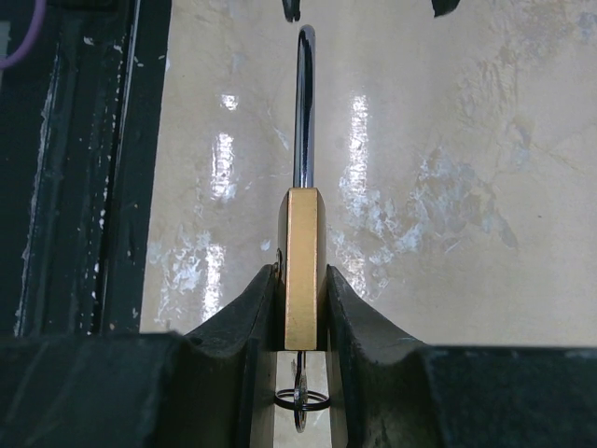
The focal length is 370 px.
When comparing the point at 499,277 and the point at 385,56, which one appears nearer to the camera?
the point at 499,277

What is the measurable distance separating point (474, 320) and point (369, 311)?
0.893ft

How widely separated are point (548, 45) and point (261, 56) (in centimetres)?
28.5

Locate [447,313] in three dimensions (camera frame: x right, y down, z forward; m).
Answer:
(0.125, 0.074, 0.324)

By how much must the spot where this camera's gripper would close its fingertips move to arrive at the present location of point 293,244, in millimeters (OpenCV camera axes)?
(-2, -14, -49)

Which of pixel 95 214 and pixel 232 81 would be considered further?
pixel 232 81

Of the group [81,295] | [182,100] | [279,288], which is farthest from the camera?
[182,100]

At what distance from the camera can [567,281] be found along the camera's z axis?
1.078ft

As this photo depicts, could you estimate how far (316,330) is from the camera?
8.2cm

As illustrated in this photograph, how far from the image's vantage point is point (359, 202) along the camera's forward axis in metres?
0.337

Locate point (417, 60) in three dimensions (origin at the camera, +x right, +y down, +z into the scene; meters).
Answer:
(0.109, -0.166, 0.357)

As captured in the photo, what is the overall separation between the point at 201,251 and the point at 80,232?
0.364ft

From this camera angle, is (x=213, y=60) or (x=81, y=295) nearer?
(x=81, y=295)

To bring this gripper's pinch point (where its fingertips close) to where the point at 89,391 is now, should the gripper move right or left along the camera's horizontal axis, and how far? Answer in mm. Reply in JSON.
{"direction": "left", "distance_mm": 17}

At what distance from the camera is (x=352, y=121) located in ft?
1.141

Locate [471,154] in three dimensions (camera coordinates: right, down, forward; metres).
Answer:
(0.156, -0.071, 0.344)

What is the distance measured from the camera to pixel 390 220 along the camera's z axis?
335 mm

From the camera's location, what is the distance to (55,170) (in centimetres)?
33.4

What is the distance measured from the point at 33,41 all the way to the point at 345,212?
0.338 metres

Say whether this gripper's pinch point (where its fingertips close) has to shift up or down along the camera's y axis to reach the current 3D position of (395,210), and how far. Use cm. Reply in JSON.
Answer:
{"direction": "up", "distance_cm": 3.6}

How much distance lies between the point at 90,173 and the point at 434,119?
1.068ft

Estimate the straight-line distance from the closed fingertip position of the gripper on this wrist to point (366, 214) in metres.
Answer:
0.197

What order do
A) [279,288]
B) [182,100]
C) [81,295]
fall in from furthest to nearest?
1. [182,100]
2. [81,295]
3. [279,288]

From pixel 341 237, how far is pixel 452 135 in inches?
5.69

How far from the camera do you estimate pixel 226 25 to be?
361 mm

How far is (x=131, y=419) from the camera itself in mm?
30

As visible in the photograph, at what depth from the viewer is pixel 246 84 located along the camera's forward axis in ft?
1.156
